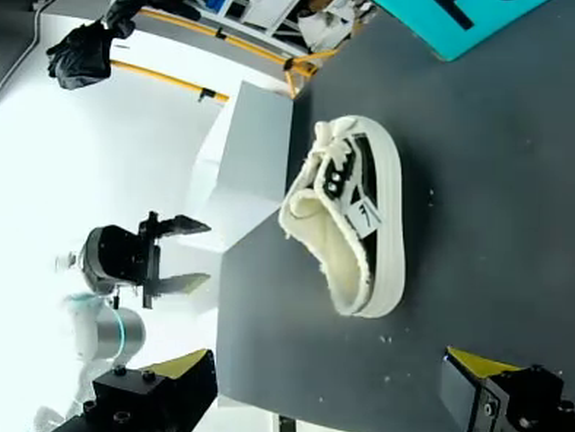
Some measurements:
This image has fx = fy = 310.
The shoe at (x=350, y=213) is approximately 13.8 cm in width.
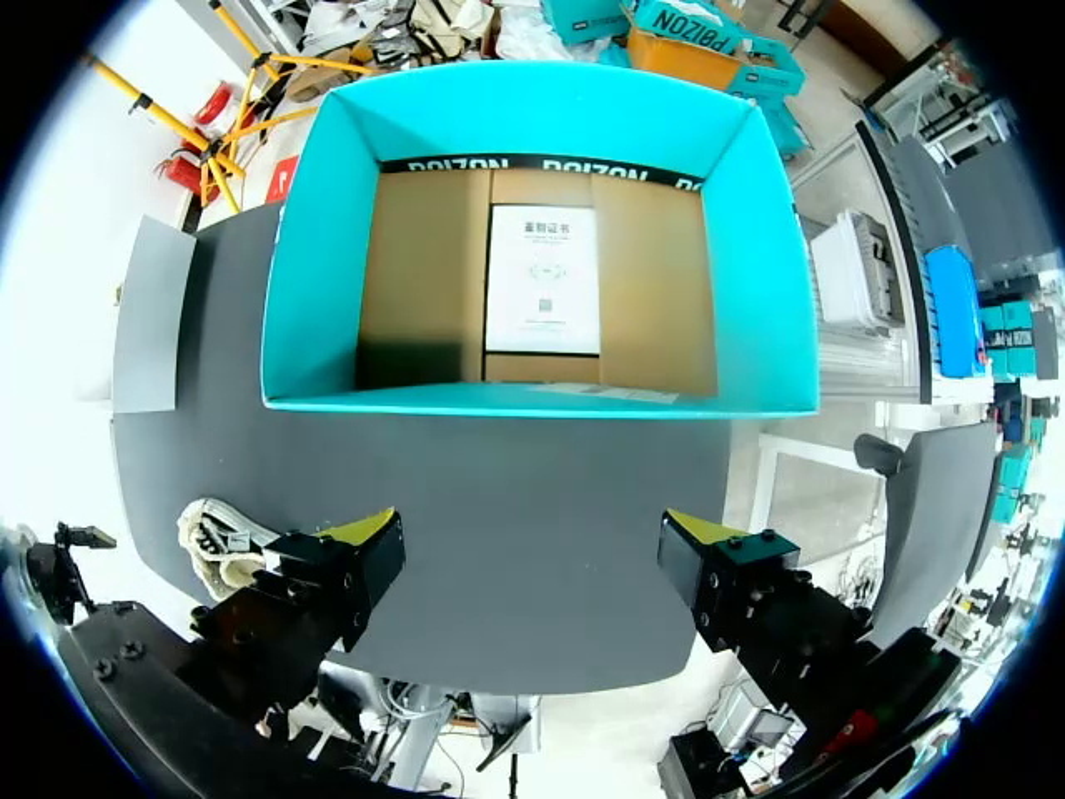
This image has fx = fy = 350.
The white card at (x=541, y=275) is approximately 11.3 cm in width.
